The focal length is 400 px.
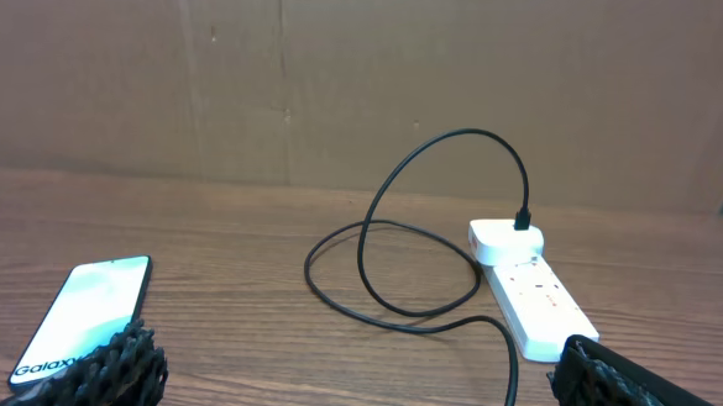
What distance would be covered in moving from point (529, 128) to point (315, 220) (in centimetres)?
32.6

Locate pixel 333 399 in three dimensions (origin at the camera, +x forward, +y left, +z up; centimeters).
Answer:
(28.9, 2.0, -14.2)

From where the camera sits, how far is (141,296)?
0.381m

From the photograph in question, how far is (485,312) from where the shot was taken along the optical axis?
374 mm

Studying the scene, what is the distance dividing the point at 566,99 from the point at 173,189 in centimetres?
58.9

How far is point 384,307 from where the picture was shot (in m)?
0.380

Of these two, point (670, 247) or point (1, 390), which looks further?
point (670, 247)

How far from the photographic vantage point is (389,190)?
0.629m

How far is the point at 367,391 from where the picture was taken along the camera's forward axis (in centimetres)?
29.4

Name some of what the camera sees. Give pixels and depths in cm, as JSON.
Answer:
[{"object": "brown wall", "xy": [344, 72], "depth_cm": 56.5}]

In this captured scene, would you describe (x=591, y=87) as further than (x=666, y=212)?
No

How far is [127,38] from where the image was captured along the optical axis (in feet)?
1.910

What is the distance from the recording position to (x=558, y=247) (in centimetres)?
48.5

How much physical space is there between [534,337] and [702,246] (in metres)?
0.345

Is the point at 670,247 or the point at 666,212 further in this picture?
the point at 666,212

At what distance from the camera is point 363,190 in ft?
2.076

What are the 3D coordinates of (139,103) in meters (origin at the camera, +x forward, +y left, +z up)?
(0.623, 0.344, 0.155)

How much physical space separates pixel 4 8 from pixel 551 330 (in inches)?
32.36
